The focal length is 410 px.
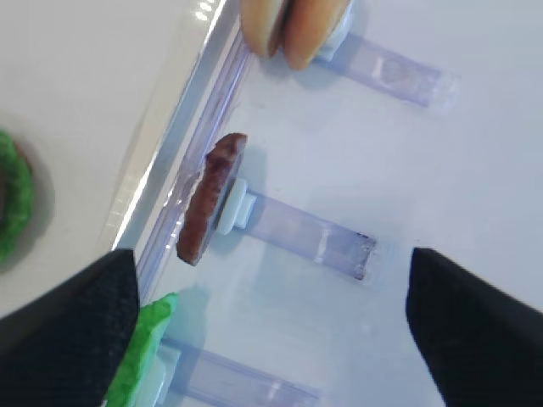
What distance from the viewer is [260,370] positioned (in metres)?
0.320

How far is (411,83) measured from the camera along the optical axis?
0.340m

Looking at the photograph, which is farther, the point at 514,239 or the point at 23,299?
the point at 514,239

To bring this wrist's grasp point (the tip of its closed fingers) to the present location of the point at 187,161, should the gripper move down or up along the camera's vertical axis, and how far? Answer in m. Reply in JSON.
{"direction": "up", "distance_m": 0.048}

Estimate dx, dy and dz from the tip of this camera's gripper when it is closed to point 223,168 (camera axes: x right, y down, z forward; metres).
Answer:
(-0.028, -0.037, 0.110)

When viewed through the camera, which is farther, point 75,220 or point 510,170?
point 510,170

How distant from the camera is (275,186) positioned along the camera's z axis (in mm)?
329

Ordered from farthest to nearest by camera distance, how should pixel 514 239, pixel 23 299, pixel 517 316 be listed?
1. pixel 514 239
2. pixel 23 299
3. pixel 517 316

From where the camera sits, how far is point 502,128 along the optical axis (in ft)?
1.127

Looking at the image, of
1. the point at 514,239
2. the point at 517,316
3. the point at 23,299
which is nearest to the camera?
the point at 517,316

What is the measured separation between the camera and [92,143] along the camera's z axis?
1.052ft

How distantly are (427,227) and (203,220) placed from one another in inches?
7.63

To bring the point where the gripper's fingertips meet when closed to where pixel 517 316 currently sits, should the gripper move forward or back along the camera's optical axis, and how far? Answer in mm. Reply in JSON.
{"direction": "back", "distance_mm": 41}

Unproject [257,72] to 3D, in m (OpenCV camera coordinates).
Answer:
(-0.013, -0.095, 0.333)

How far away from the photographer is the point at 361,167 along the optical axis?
1.098 feet

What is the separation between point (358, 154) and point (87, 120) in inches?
8.41

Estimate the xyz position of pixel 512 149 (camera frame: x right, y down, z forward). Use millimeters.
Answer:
(196, -33, 343)

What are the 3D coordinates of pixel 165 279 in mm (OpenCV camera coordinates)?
(-83, 69, 320)

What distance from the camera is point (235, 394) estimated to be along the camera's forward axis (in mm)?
318

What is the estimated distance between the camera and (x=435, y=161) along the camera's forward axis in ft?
1.112

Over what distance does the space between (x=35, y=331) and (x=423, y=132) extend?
320 millimetres

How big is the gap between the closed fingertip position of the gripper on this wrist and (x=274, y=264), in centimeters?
20.6

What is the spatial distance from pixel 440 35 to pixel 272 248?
223 mm

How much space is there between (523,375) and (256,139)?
0.906 feet

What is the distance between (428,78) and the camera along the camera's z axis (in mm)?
342

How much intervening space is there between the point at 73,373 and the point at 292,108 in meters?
0.274
